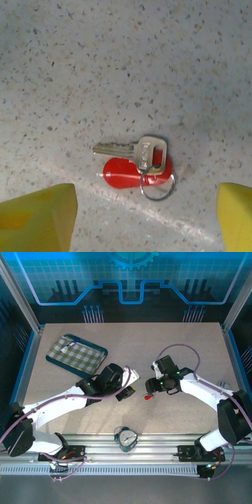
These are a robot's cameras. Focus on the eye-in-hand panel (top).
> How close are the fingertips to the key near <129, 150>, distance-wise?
7.5 centimeters
